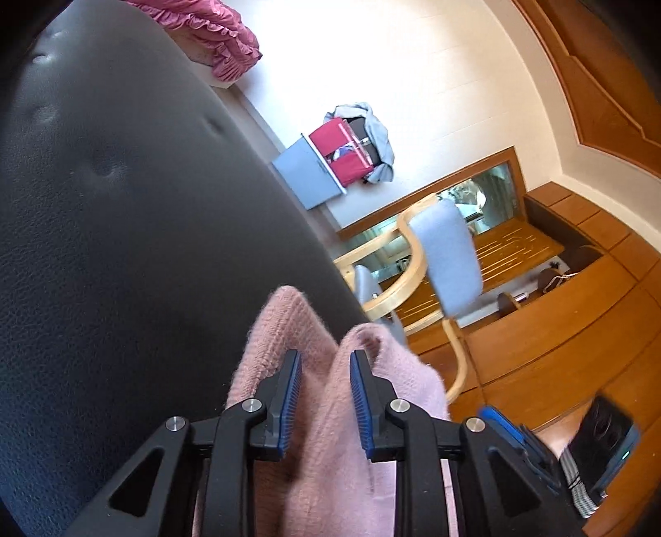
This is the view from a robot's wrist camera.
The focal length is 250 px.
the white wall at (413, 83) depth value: 1.68 m
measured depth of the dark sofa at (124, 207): 0.09 m
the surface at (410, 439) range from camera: 0.06 m
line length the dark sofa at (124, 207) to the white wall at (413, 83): 2.62 m
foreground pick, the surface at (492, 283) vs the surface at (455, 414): the surface at (455, 414)
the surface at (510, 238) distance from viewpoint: 2.21 m
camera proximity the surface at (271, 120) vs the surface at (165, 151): the surface at (165, 151)
